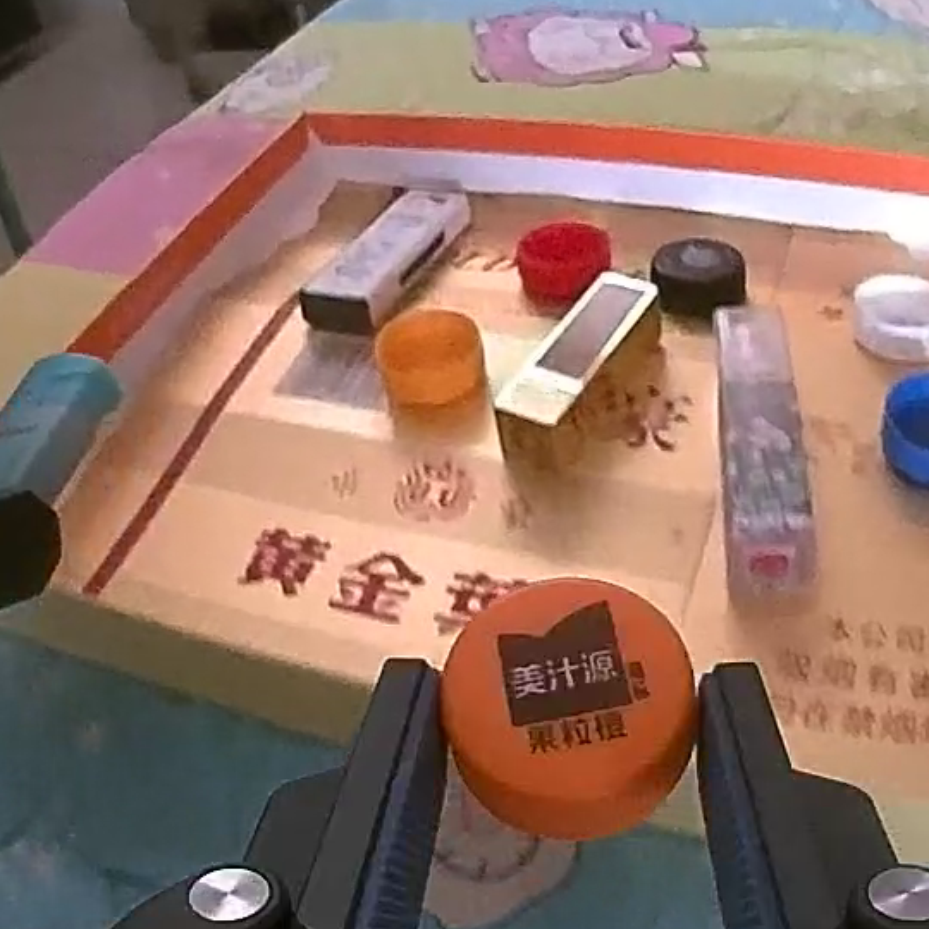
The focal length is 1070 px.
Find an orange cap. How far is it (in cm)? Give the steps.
Position in the image: (570, 706)
Edge pixels: (570, 578), (570, 842)
Size in pixels = 842 - 578 = 264 px
True size ~ 3.1 cm
Distance = focal length * true size / size in pixels = 1070 * 3.1 / 264 = 12.6 cm
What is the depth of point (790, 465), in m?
0.243
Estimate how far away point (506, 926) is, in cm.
18.7
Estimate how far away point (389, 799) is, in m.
0.094
